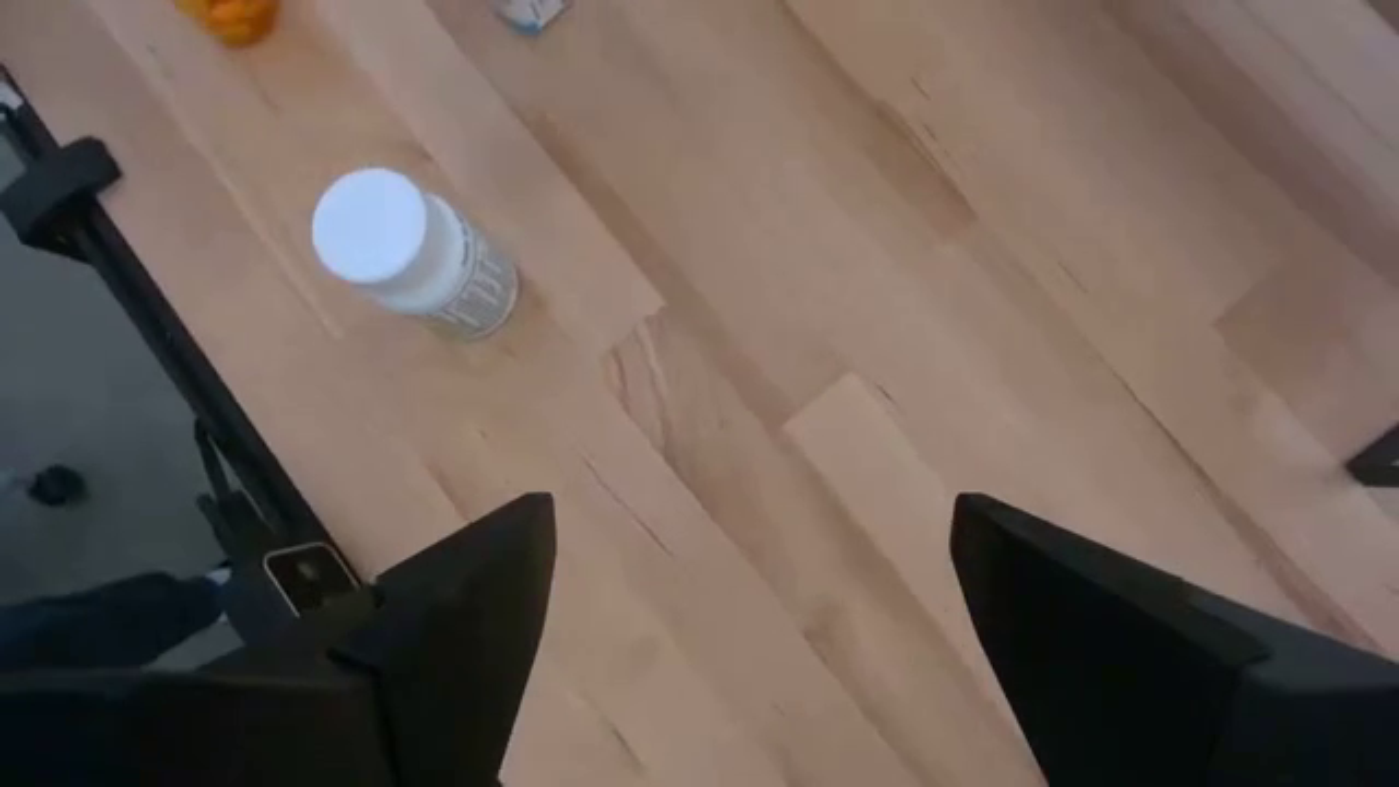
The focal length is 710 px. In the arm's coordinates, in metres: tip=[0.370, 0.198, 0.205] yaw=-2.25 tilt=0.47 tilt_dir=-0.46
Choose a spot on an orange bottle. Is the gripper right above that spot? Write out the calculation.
Orange bottle: pixel (241, 33)
Going straight down, the gripper lands at: (770, 487)
Offset right in the image: about -0.266 m
Offset up in the image: about 0.230 m
Image right, in the arm's axes = (cos(yaw), sin(yaw)) = (cos(-2.25), sin(-2.25)) = (-0.628, -0.778)
Image up, in the arm's axes = (-sin(yaw), cos(yaw)) = (0.778, -0.628)
Move = offset right * image right + offset up * image up = -0.266 * (-0.628, -0.778) + 0.230 * (0.778, -0.628) = (0.346, 0.063) m
Target = tip + move = (0.370, 0.198) + (0.346, 0.063) = (0.716, 0.261) m
Length of the move = sqrt(0.346^2 + 0.063^2) = 0.352 m
Lined up (within 0.02 m)? 0.352 >= 0.02, so no
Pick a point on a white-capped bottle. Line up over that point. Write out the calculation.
White-capped bottle: pixel (396, 241)
Going straight down, the gripper lands at: (770, 487)
Offset right in the image: about -0.130 m
Offset up in the image: about 0.088 m
Image right, in the arm's axes = (cos(yaw), sin(yaw)) = (cos(-2.25), sin(-2.25)) = (-0.628, -0.778)
Image up, in the arm's axes = (-sin(yaw), cos(yaw)) = (0.778, -0.628)
Move = offset right * image right + offset up * image up = -0.130 * (-0.628, -0.778) + 0.088 * (0.778, -0.628) = (0.150, 0.046) m
Target = tip + move = (0.370, 0.198) + (0.150, 0.046) = (0.520, 0.244) m
Length of the move = sqrt(0.150^2 + 0.046^2) = 0.157 m
Lined up before the move (within 0.02 m)? 0.157 >= 0.02, so no
